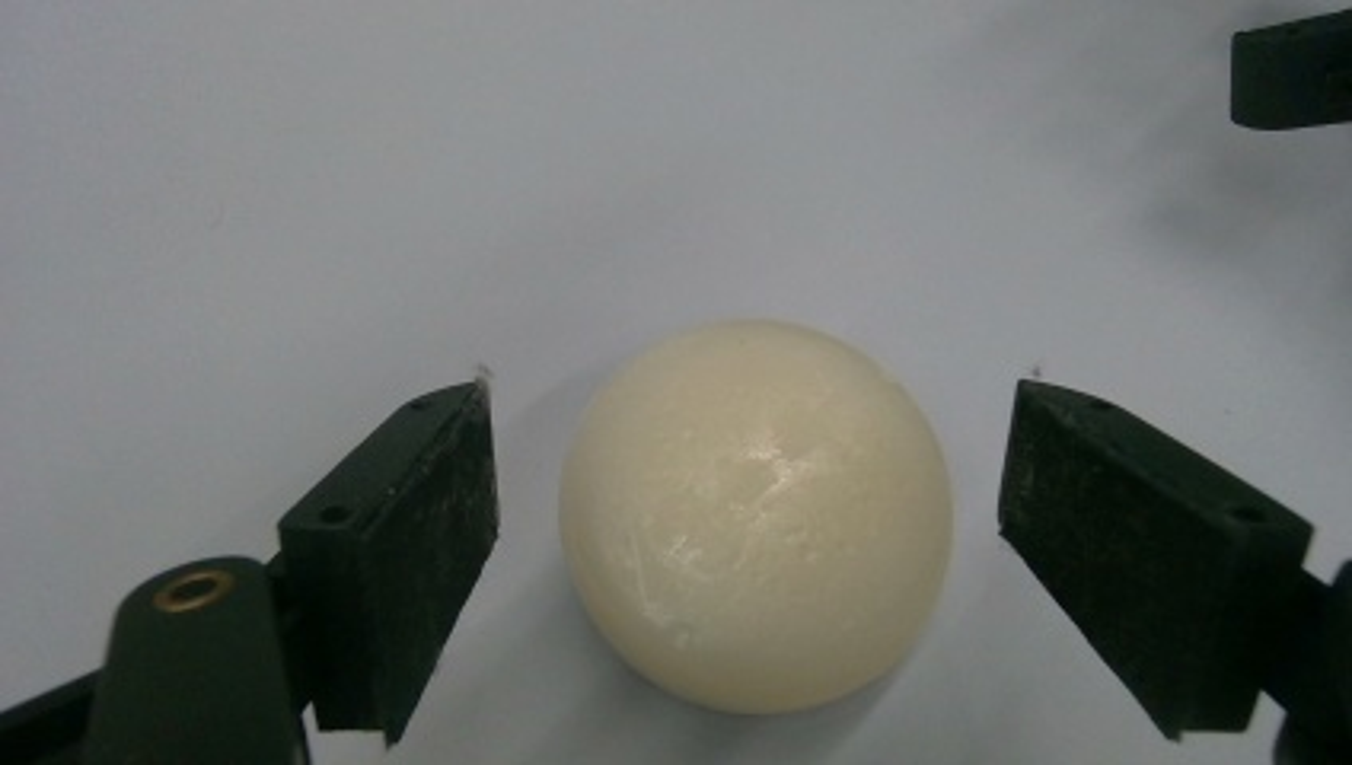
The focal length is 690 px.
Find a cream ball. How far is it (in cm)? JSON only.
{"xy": [757, 508], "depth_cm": 10.7}
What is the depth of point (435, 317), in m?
0.166
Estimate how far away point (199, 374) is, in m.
0.156
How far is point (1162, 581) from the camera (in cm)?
7.0
